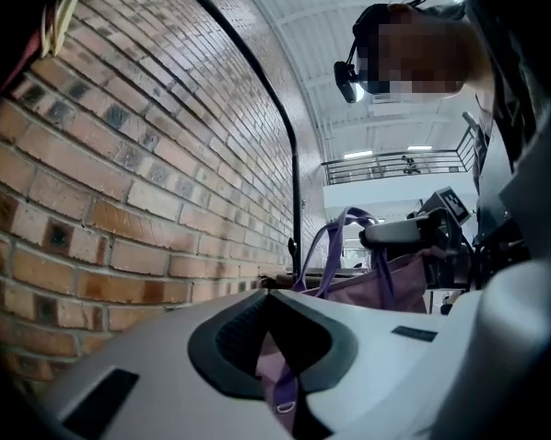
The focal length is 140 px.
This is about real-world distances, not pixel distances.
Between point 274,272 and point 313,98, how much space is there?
209.10 inches

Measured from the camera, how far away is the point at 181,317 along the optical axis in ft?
0.197

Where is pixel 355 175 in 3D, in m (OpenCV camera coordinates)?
(2.331, -1.304, 3.671)

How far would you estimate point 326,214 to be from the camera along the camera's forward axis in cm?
393.3

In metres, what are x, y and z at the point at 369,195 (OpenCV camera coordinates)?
(2.457, -0.641, 3.261)

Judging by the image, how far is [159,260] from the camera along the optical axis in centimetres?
23.4

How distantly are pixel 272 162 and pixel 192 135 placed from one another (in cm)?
52.3

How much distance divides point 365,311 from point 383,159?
16.816ft

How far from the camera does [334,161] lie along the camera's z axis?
396.4 centimetres

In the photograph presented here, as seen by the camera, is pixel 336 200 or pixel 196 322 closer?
pixel 196 322

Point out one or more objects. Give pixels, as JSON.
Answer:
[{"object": "thin purple strap", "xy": [279, 380]}]

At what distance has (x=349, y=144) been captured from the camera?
4.988 metres

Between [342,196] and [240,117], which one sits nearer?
[240,117]

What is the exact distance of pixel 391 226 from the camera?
0.513 feet

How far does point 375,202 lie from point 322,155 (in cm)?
236.7

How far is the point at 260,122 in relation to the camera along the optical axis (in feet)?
2.227

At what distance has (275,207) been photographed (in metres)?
0.779

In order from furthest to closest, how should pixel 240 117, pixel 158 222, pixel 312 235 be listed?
pixel 312 235 → pixel 240 117 → pixel 158 222
